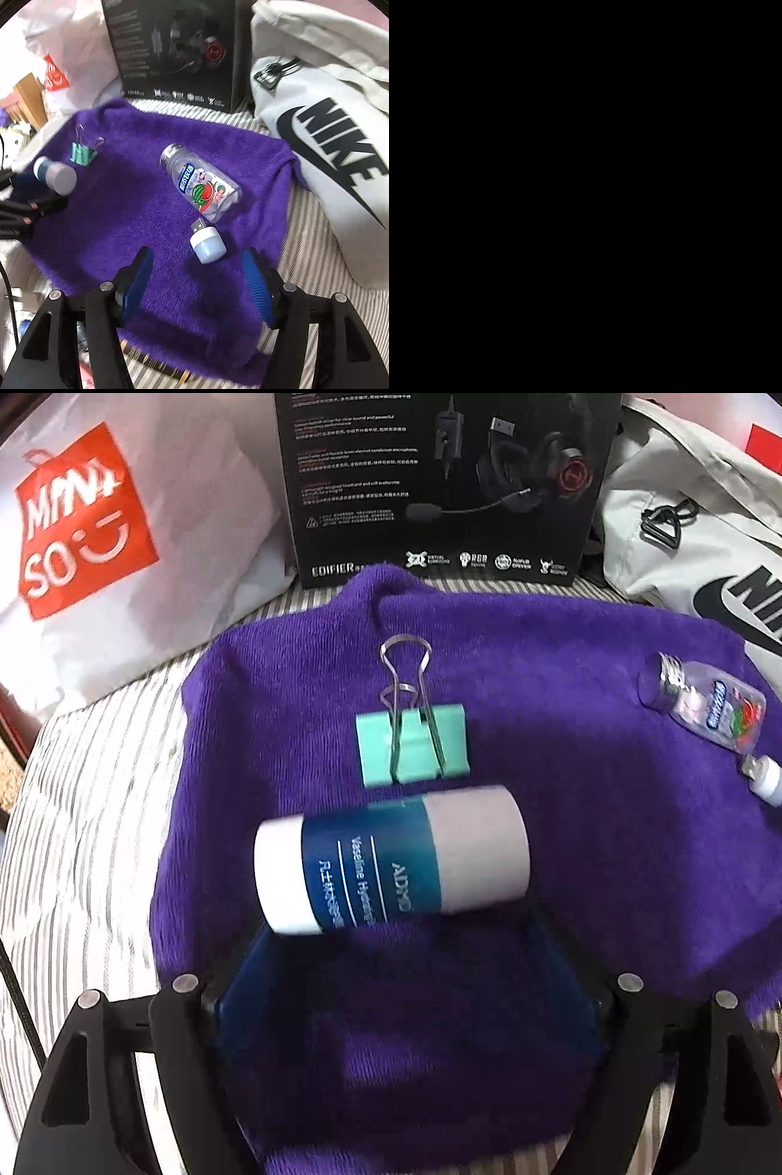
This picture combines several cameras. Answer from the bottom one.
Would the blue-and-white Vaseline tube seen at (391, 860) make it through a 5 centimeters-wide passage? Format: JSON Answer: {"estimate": true}
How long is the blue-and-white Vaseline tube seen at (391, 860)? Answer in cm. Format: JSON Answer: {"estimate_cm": 7.3}
